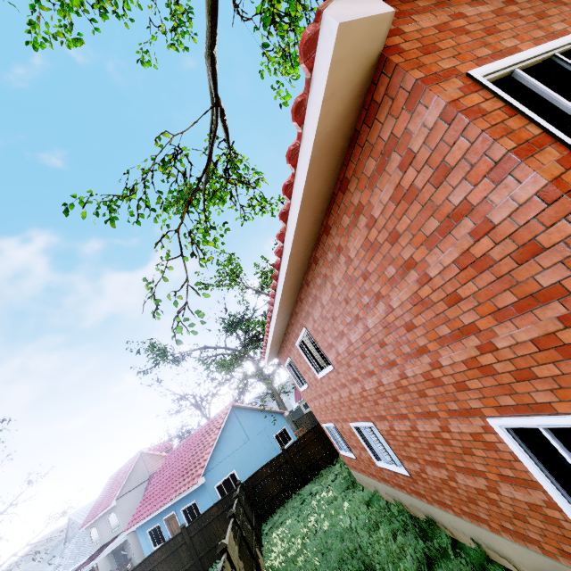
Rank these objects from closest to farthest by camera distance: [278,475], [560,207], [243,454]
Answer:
[560,207] → [278,475] → [243,454]

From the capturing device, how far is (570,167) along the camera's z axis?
216 cm

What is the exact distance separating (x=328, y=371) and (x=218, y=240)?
17.1ft

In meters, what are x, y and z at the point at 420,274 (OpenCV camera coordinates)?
(1.66, -0.14, 3.52)

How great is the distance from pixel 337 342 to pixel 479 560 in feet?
15.7

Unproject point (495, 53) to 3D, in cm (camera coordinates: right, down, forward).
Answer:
(210, -232, 285)

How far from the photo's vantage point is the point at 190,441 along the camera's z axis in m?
24.7

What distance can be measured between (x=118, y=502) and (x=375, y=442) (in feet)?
109

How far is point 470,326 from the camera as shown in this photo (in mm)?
3254

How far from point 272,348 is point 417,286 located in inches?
340

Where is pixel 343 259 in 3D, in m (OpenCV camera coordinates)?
(0.99, -0.44, 4.82)

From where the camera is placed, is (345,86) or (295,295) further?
(295,295)

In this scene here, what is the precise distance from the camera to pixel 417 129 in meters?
2.69

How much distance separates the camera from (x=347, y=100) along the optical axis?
286 cm

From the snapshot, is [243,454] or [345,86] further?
[243,454]

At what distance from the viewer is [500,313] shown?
2.86 m

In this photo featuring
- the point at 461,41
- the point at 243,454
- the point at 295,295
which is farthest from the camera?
the point at 243,454

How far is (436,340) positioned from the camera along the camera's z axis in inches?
151

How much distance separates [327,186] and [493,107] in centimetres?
196

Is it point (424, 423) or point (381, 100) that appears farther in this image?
point (424, 423)

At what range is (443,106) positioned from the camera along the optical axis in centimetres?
240

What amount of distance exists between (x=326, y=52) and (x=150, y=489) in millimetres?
31287

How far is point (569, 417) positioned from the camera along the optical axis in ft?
8.97
